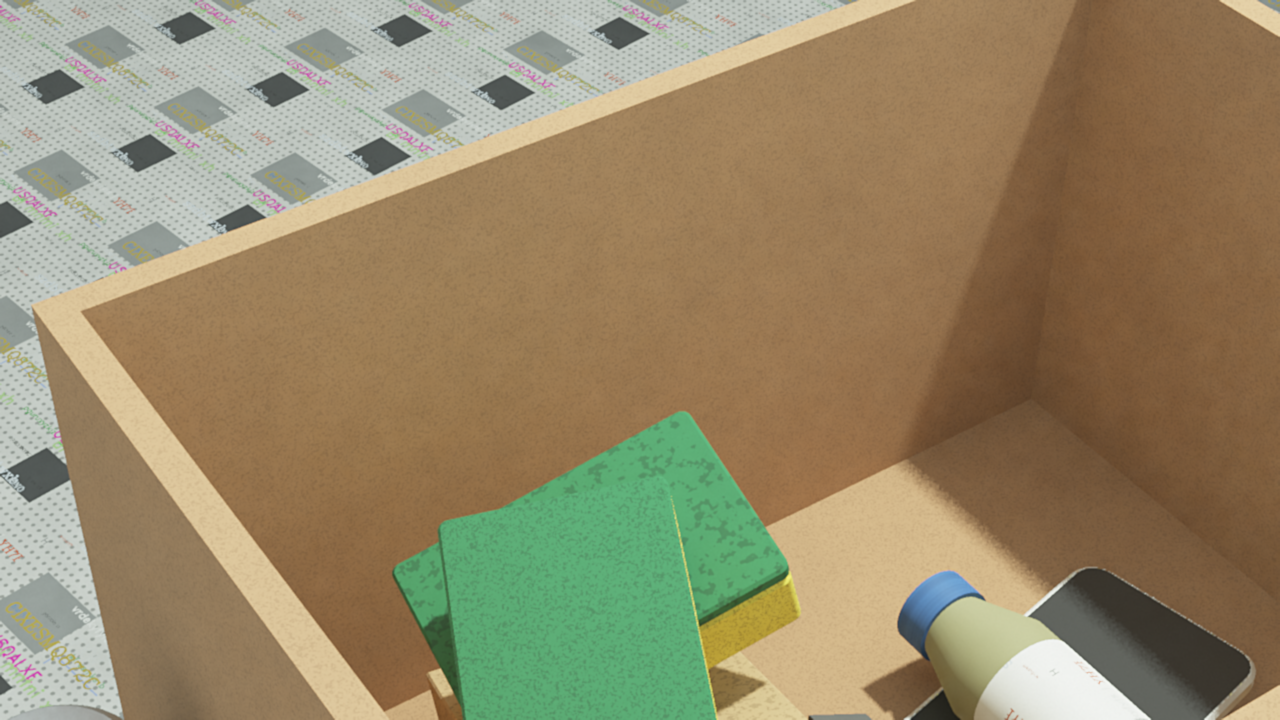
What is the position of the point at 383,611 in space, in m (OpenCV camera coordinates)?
(-0.087, 0.085, 0.755)

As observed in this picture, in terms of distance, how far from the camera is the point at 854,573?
83.8 centimetres

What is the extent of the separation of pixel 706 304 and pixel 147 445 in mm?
247

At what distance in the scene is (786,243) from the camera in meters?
0.769

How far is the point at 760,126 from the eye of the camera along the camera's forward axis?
729mm

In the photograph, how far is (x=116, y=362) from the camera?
23.45 inches

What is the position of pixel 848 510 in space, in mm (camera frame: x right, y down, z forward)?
(81, 58, 864)

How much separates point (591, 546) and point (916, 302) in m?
0.262

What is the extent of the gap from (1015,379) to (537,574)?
13.70 inches

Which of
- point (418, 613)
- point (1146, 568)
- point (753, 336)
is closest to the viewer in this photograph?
point (418, 613)

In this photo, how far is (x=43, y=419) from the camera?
6.234ft

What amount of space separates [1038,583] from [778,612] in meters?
0.212

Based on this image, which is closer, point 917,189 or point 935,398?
point 917,189

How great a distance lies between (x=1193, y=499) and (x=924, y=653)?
14.2 centimetres

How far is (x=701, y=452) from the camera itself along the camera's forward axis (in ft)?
2.180

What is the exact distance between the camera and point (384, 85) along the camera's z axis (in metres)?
2.295

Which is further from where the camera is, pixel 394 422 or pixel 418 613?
pixel 394 422

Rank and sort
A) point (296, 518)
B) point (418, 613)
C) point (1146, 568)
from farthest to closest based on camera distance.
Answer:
point (1146, 568)
point (296, 518)
point (418, 613)

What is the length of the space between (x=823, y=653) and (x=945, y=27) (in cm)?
22.9

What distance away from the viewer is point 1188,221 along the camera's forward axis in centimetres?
79.2

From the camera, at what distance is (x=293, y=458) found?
69.1 centimetres

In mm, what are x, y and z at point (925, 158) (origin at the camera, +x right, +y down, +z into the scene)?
(101, -71, 787)
